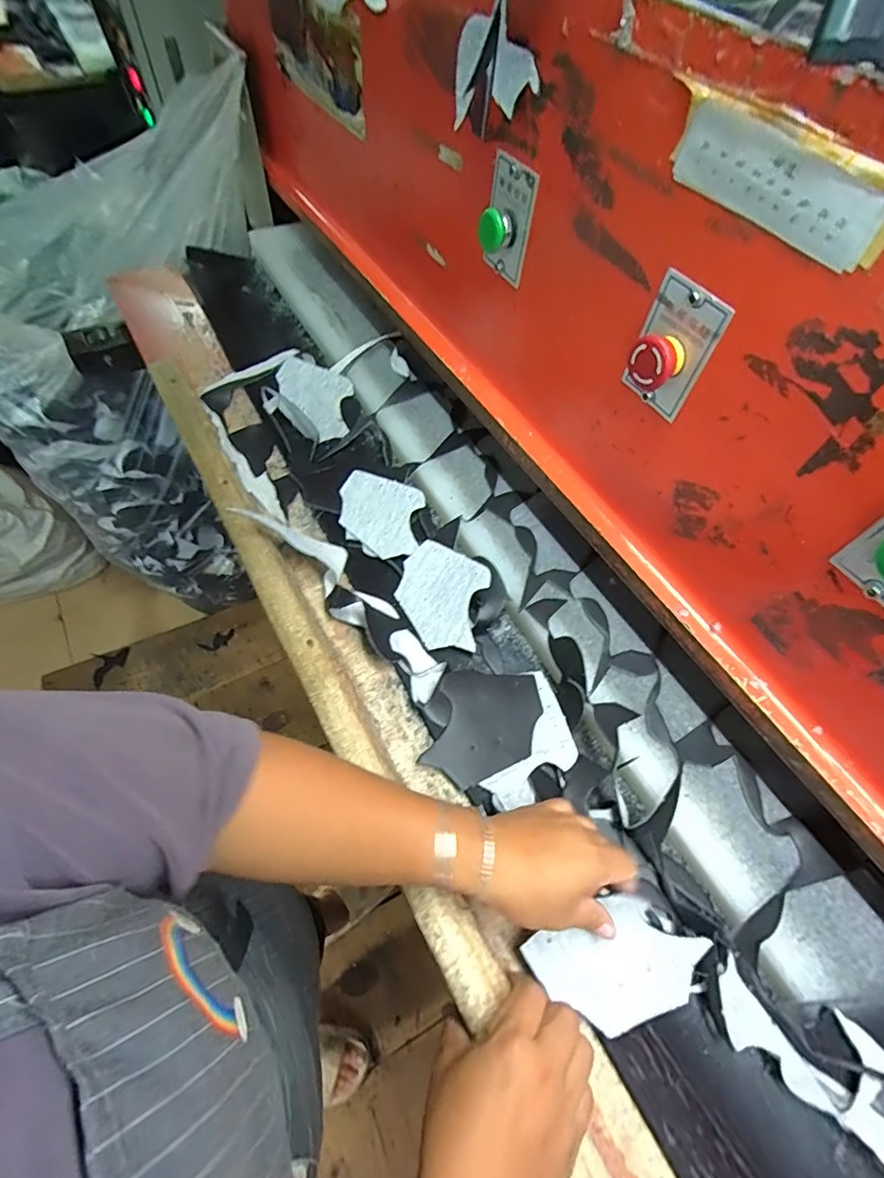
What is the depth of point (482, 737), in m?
0.469
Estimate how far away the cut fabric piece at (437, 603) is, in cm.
55.4
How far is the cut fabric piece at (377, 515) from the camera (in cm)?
61.2
